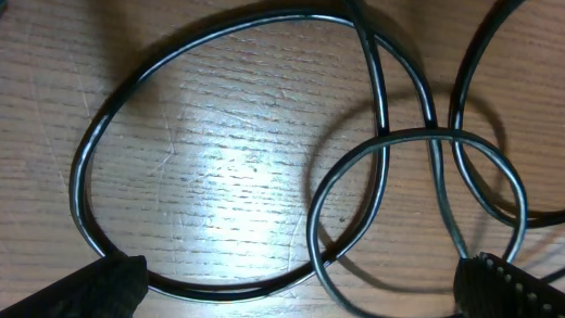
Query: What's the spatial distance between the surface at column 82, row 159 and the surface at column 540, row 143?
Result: 7.4 inches
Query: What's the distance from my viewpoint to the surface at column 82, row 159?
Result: 5.0 inches
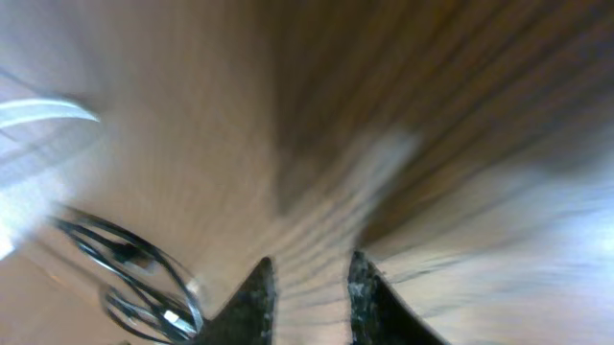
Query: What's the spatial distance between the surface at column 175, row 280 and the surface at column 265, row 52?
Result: 8.3 inches
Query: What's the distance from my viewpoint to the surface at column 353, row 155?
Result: 2.8 inches
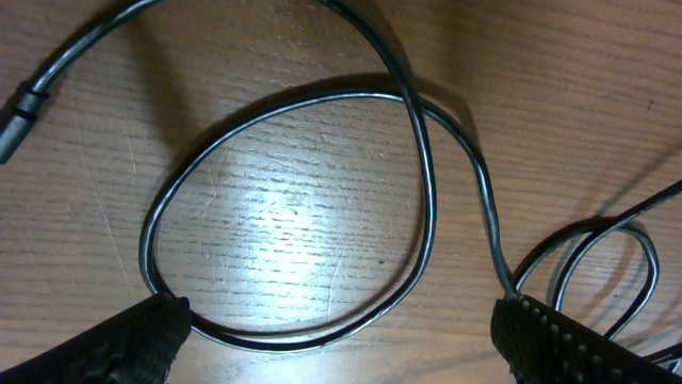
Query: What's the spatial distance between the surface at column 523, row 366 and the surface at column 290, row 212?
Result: 3.6 inches
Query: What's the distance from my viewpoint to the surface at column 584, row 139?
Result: 5.7 inches
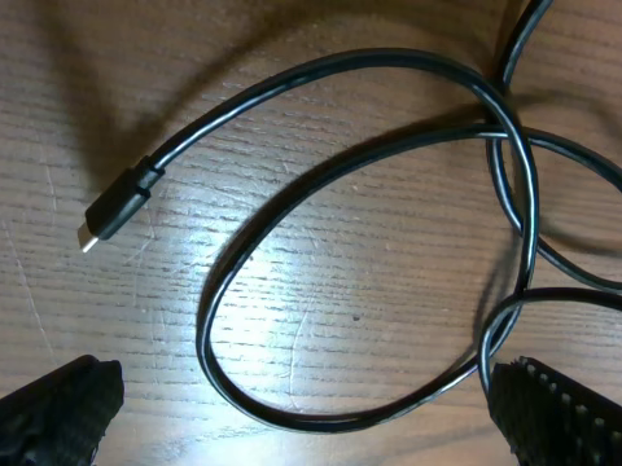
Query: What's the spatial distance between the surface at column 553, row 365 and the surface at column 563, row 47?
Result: 5.6 inches
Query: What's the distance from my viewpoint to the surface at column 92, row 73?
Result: 4.1 inches
